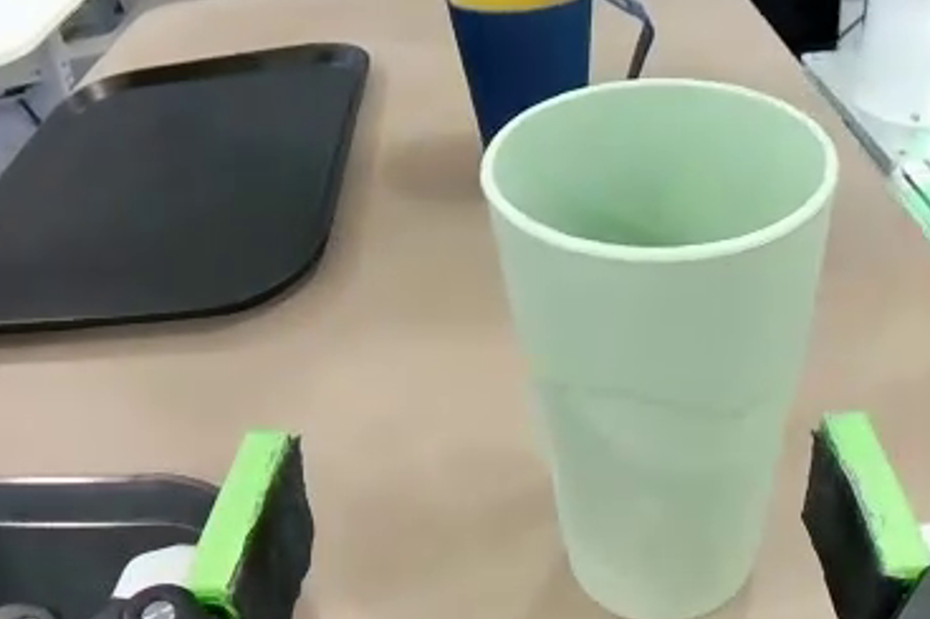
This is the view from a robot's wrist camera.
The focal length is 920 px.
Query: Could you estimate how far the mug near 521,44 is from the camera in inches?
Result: The distance from the camera to the mug near 521,44 comes out to 17.8 inches.
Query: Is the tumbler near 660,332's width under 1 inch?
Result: No.
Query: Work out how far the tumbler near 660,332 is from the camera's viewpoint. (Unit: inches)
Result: By my estimate, the tumbler near 660,332 is 8.0 inches from the camera.
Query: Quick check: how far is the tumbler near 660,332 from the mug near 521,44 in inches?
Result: The direct distance between the tumbler near 660,332 and the mug near 521,44 works out to 10.8 inches.
